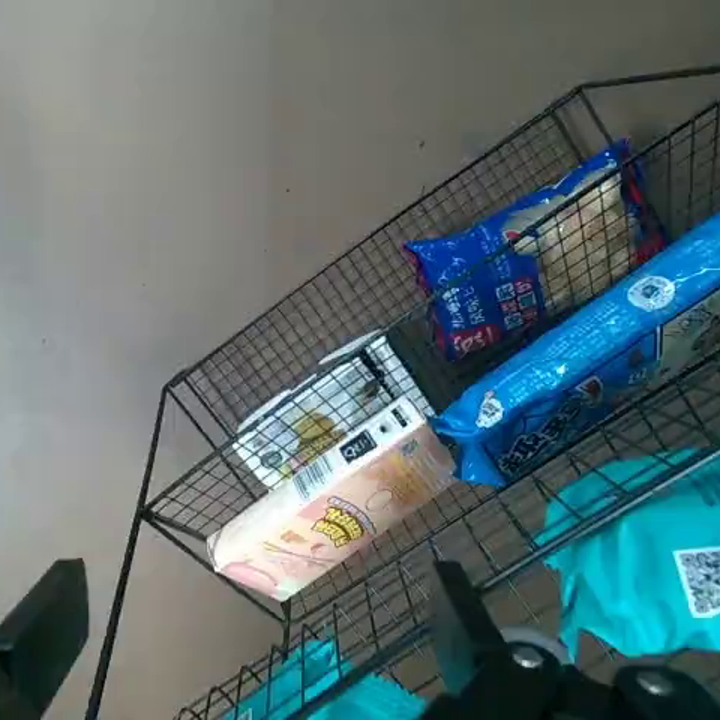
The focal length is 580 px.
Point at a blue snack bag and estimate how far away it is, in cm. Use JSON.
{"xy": [641, 330], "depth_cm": 31.2}
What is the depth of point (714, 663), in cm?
56.1
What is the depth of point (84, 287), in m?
0.53
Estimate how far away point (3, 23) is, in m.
0.49
